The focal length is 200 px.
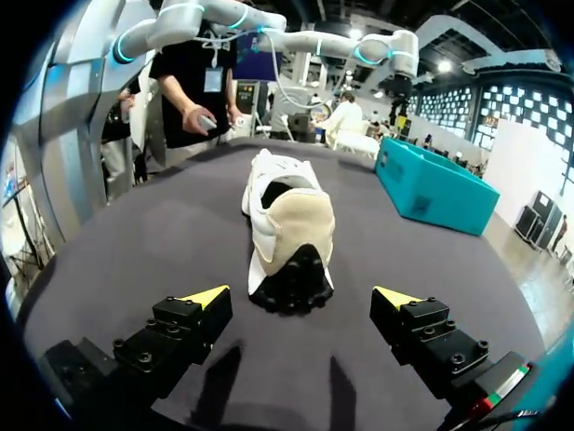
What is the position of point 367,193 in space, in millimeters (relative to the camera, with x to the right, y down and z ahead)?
(206, -59, 474)

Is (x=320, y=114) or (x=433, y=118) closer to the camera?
(x=320, y=114)

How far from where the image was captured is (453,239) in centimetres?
32.7

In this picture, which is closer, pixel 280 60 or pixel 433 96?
pixel 280 60

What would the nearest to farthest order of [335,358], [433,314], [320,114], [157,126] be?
[433,314] → [335,358] → [157,126] → [320,114]

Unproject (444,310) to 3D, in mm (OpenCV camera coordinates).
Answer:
(70, 43, 60)

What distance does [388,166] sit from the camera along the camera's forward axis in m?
0.52

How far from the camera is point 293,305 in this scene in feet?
0.58

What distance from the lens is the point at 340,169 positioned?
61.7cm

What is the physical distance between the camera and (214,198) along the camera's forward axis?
0.37m

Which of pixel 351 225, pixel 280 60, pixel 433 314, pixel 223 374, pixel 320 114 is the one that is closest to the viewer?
pixel 433 314

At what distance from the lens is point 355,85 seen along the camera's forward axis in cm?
561.7

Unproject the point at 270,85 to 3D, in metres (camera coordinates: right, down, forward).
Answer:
(-0.458, -3.106, 3.932)

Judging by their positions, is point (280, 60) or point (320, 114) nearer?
point (280, 60)

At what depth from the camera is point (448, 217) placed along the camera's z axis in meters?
0.35

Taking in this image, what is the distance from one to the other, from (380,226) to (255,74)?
1929 mm

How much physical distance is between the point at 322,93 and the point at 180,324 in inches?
248.67

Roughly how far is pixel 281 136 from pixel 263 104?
4.848 ft

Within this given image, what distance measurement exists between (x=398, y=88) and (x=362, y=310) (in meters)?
0.63

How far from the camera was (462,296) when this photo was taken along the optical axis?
0.19 metres

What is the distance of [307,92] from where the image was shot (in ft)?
8.78

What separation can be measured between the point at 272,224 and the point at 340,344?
0.435 ft

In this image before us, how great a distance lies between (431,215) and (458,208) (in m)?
0.08
